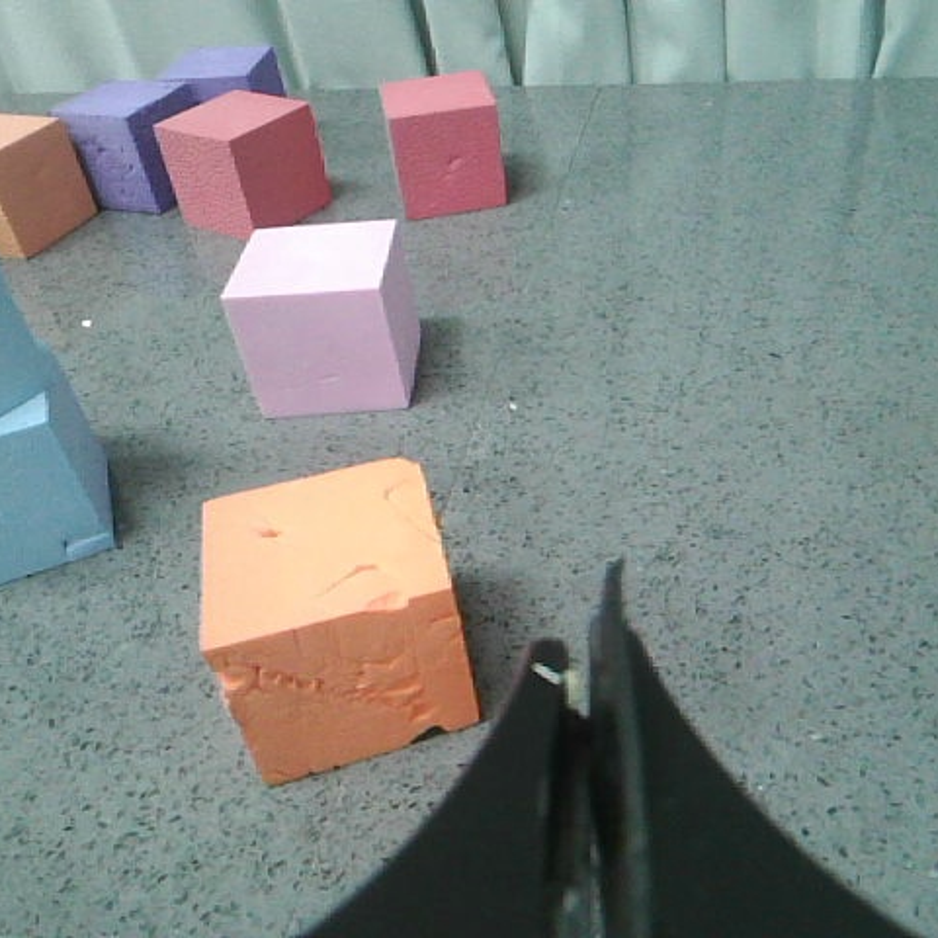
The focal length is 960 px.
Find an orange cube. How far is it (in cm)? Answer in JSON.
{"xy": [16, 174], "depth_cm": 53.5}
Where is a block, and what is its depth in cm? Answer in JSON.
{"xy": [333, 643], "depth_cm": 24.8}
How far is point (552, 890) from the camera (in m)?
0.070
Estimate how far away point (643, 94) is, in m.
0.696
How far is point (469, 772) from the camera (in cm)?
8.4
